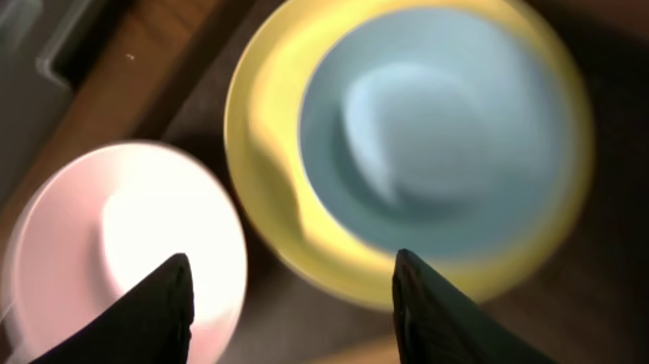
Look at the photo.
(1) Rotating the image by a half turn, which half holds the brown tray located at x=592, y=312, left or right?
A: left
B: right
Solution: A
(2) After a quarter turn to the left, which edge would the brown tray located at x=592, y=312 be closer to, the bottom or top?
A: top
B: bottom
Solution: A
